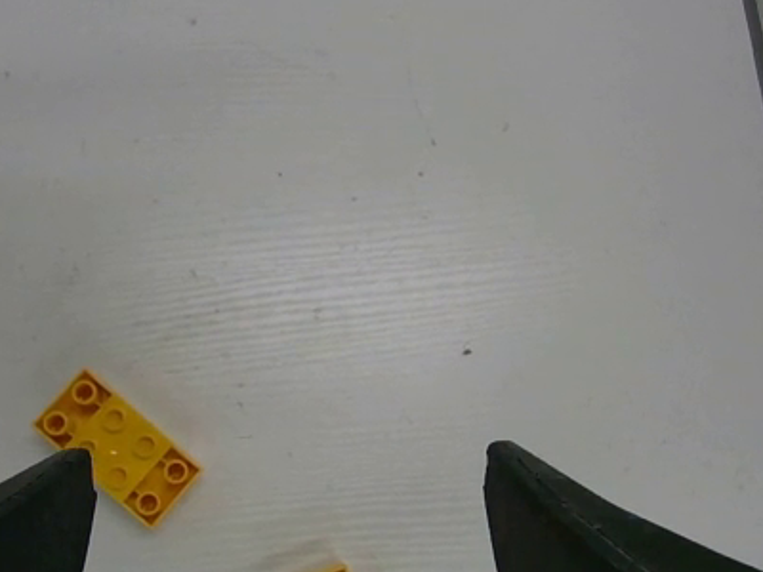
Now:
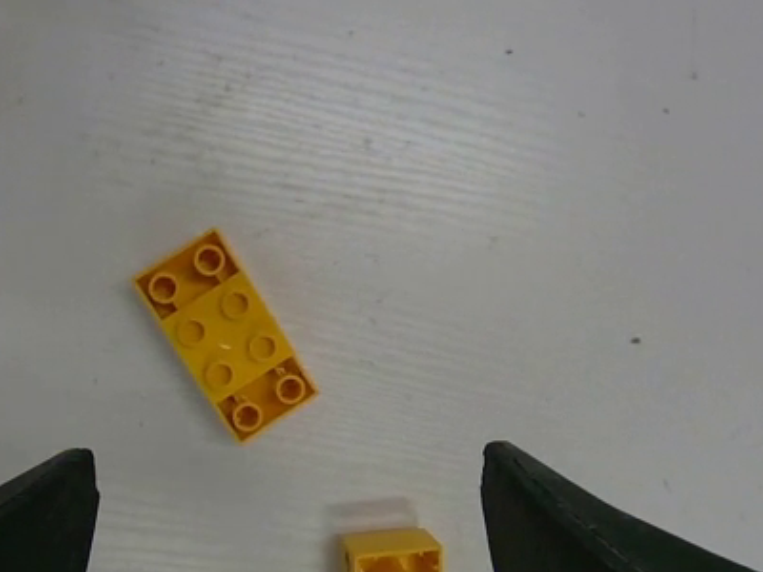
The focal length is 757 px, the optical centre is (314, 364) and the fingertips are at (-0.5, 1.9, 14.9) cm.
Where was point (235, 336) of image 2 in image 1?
[120, 443]
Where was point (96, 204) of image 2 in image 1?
out of view
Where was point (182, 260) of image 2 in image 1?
[66, 399]
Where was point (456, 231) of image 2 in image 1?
[285, 314]
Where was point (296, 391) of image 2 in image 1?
[182, 472]
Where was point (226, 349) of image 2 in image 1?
[115, 455]
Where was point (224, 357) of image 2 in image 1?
[116, 461]
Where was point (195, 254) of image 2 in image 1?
[72, 391]
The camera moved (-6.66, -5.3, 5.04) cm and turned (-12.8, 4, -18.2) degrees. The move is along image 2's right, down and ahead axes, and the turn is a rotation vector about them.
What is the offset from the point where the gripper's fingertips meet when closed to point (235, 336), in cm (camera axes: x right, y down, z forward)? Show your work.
In image 1: (120, 443)
Lens distortion: small
Corrected for the turn = (120, 443) rotated by (12.8, -4, 18.2) degrees = (72, 200)
Parallax in x = 72 - 235 = -163 px
Pixels from centre = 72 - 314 = -242 px
Depth = (focal length · move right - pixels from centre · move ahead) / parallax = (757 · (-6.66) - (-242) · 5.04) / (-163) = (-5041.62 - (-1219.68)) / (-163) = -3821.94 / (-163) = 23.4 cm
Right of the camera = (x - centre x) · depth / focal length = (235 - 314) · 23.4 / 757 = -2.4 cm
Down from the camera = (y - centre y) · depth / focal length = (336 - 364) · 23.4 / 757 = -0.9 cm
Offset = (right, down, depth) - fingertips = (-2.4, -0.9, 23.4) - (-0.5, 1.9, 14.9) = (-1.9, -2.8, 8.5) cm
Would closing now pinch that exact spot? no
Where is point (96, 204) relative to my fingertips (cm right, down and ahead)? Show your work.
In image 1: out of view, so can't triangulate
Depth by eye ≈ 24.2 cm
Right of the camera = (x - centre x) · depth / focal length = (96 - 314) · 24.2 / 757 = -7.0 cm
Down from the camera = (y - centre y) · depth / focal length = (204 - 364) · 24.2 / 757 = -5.1 cm
Offset = (right, down, depth) - fingertips = (-7.0, -5.1, 24.2) - (-0.5, 1.9, 14.9) = (-6.5, -7.0, 9.3) cm
Would closing now pinch that exact spot? no
